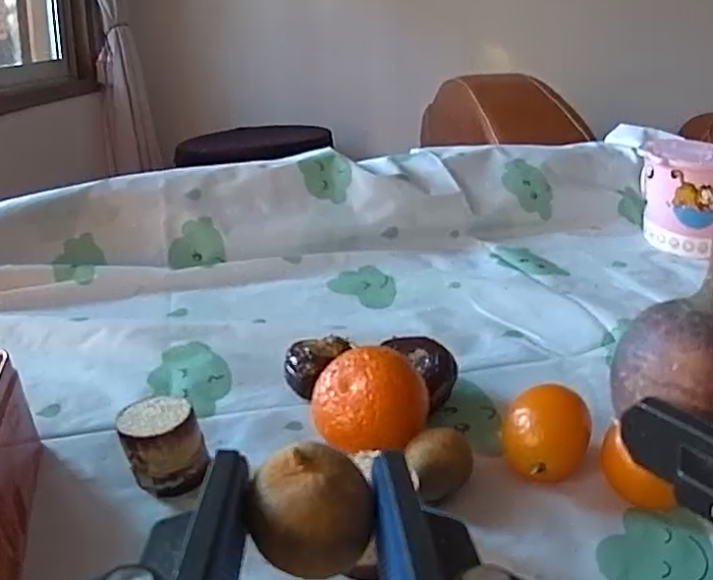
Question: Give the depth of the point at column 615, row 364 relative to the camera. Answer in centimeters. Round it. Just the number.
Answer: 15

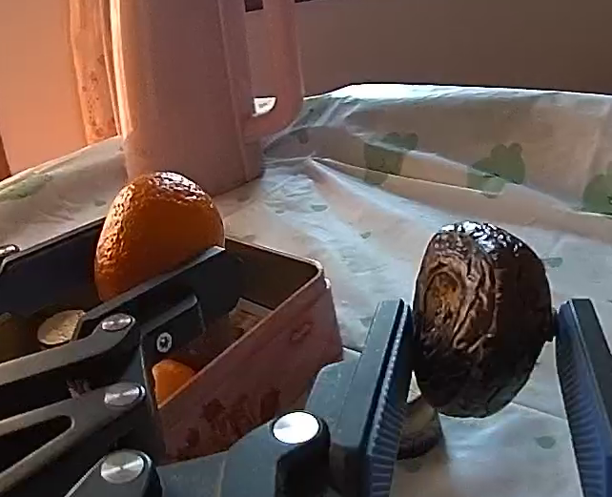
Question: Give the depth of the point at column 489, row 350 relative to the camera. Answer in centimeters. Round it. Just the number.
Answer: 10

